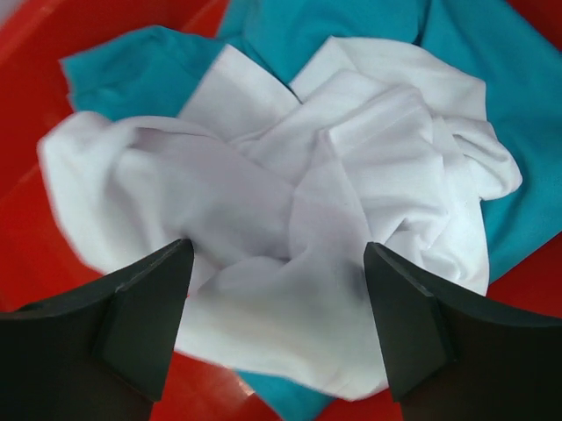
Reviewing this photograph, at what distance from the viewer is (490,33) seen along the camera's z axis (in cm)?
18.8

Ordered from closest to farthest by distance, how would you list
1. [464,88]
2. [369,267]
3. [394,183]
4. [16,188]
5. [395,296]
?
[395,296] → [369,267] → [394,183] → [464,88] → [16,188]

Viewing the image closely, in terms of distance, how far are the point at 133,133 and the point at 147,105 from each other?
7.6 centimetres

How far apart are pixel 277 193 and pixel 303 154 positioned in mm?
35

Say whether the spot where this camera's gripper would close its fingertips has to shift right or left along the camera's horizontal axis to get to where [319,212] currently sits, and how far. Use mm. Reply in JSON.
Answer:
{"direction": "right", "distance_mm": 19}

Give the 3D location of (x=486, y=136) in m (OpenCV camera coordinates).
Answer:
(0.099, -0.036, 0.164)

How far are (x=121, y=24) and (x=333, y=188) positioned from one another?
6.17 inches

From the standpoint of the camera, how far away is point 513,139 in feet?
0.606

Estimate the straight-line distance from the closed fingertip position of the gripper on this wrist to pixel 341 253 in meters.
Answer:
0.028

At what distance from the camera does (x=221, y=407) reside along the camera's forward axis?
0.806ft

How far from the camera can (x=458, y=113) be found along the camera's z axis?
7.29 inches

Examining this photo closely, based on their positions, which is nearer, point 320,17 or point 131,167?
point 131,167

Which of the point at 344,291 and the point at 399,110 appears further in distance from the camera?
the point at 399,110

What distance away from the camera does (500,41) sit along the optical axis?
187 millimetres

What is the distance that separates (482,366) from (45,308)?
0.289 ft

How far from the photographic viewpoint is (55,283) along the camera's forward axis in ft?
0.834

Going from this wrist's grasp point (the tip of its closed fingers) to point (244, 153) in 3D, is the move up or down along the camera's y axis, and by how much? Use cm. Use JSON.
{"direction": "up", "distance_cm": 4.9}

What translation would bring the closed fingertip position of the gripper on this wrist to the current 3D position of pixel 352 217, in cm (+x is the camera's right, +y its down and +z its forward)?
(3.4, -1.5, 0.2)

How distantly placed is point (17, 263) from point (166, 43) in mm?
197

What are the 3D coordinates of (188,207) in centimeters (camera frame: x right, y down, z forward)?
(-4.0, -0.1, 14.5)

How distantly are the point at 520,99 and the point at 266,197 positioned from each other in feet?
0.501

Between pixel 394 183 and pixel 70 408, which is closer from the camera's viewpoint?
pixel 70 408

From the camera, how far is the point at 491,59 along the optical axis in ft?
0.622

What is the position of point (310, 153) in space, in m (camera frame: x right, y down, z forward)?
(0.015, -0.029, 0.181)

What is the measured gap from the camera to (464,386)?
68 mm

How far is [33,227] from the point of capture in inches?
9.93

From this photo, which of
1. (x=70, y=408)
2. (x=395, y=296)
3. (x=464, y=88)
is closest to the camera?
(x=70, y=408)
